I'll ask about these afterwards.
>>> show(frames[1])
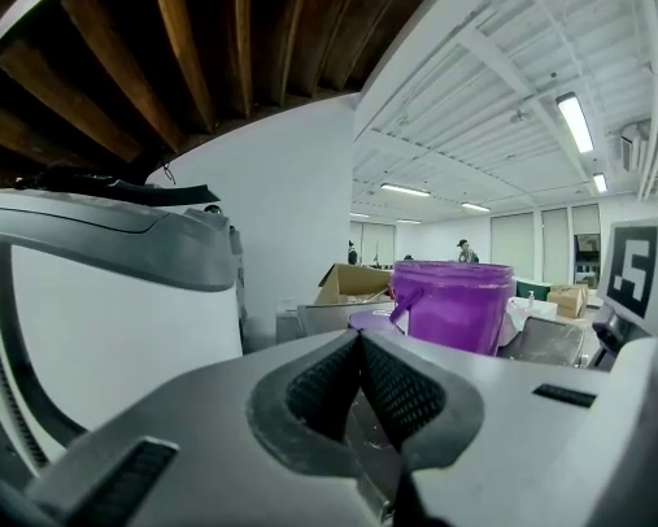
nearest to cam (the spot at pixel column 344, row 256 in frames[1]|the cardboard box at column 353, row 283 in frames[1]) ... the cardboard box at column 353, row 283 in frames[1]
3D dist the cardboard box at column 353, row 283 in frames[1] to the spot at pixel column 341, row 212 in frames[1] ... 0.74 m
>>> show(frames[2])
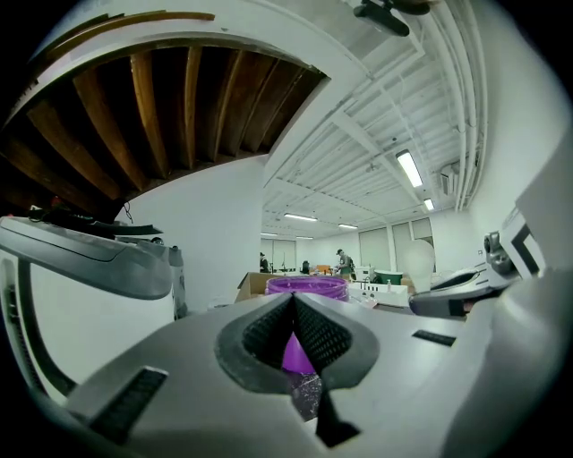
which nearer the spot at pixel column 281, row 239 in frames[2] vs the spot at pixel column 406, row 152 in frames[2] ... the spot at pixel column 406, row 152 in frames[2]
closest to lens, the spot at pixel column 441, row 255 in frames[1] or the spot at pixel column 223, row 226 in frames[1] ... the spot at pixel column 223, row 226 in frames[1]
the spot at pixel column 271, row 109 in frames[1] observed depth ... 1.19 m
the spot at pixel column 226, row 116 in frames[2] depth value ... 0.94 m
